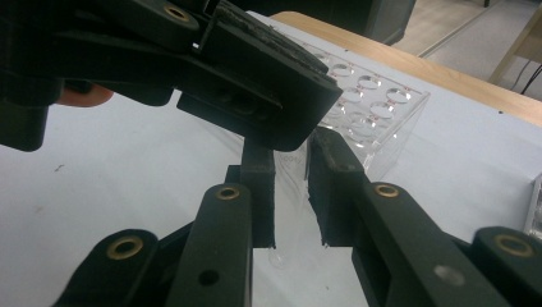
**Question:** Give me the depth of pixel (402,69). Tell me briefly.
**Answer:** It's roughly 0.404 m from the lens.

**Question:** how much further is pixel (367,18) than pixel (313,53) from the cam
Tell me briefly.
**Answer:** Pixel (367,18) is farther by 1.082 m.

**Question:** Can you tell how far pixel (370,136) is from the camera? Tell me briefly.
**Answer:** 0.168 m.

